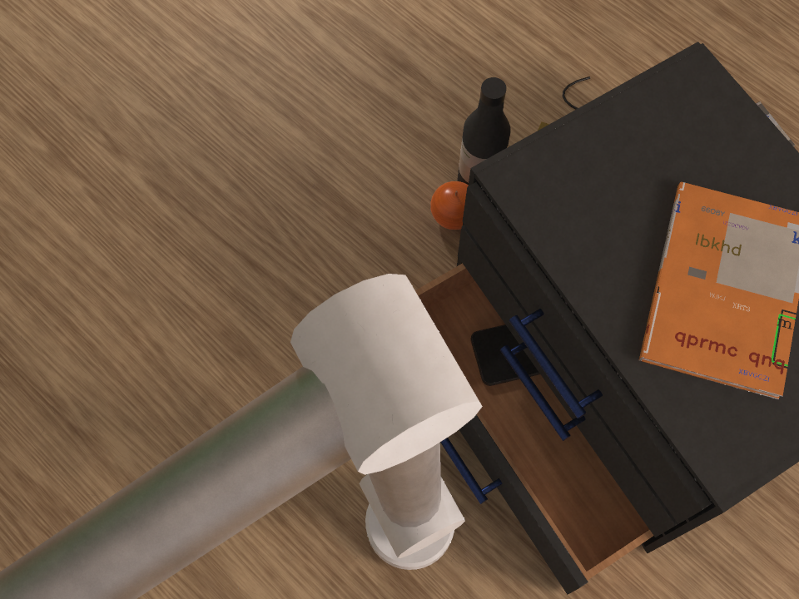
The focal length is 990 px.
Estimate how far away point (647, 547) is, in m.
1.19
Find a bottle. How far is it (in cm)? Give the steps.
Pixel: (484, 128)
Endpoints: (464, 128), (509, 134)
Size in pixels = √((509 − 464)² + (134 − 128)²) = 45 px
True size ≈ 5.7 cm
Distance from the camera = focal length × true size / size in pixels = 990 × 5.7 / 45 = 125.4 cm
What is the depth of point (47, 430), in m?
1.25
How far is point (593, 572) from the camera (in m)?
1.11
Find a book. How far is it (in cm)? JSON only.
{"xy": [726, 291], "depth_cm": 99.0}
